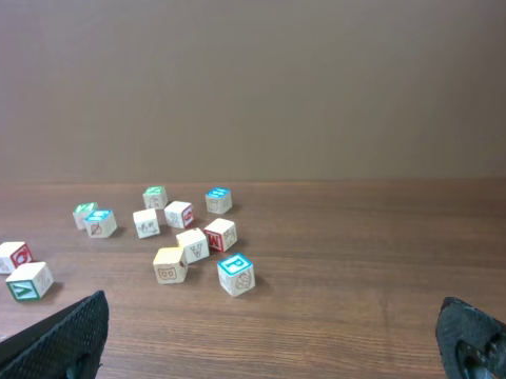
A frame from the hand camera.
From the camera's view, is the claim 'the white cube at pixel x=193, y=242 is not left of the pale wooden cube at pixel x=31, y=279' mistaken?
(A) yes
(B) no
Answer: B
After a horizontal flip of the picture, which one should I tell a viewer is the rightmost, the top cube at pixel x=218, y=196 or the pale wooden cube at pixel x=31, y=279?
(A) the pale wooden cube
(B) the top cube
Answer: A
